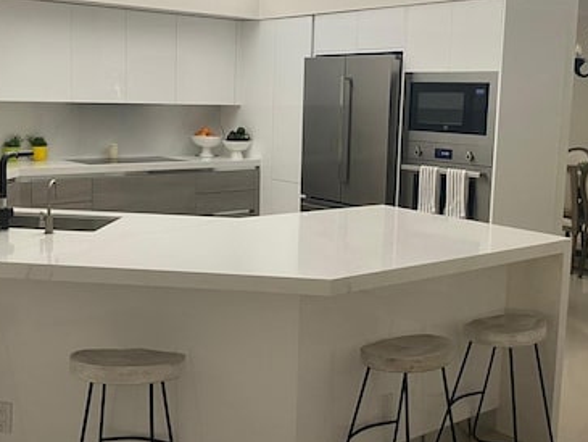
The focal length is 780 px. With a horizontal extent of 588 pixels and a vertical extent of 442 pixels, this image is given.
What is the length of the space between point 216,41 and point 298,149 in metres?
1.16

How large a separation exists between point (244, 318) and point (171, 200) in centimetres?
337

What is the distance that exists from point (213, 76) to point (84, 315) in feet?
12.6

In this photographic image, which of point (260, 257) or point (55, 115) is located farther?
point (55, 115)

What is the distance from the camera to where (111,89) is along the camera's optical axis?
583cm

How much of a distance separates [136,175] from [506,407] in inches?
130

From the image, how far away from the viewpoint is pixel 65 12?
5.53 meters

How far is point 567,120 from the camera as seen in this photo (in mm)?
5018

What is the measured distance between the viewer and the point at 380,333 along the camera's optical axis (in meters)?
3.01

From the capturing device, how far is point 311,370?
2790 mm

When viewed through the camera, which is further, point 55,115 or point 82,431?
point 55,115

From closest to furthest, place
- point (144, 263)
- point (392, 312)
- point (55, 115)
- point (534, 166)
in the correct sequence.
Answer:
point (144, 263)
point (392, 312)
point (534, 166)
point (55, 115)

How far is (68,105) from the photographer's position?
614 centimetres

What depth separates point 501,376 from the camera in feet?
11.6

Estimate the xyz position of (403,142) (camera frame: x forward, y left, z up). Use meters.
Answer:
(5.20, -0.73, 0.52)

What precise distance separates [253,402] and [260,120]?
3872 millimetres

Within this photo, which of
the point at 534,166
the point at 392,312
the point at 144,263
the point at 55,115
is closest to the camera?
the point at 144,263

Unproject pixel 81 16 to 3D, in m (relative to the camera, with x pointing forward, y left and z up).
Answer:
(5.62, 1.56, 1.49)

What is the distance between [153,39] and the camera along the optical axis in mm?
5983

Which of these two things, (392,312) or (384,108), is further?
(384,108)

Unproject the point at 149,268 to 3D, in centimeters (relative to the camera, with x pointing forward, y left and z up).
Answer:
(245, 46, -15)

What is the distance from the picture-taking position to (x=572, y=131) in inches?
379

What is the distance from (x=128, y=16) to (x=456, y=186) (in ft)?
9.19
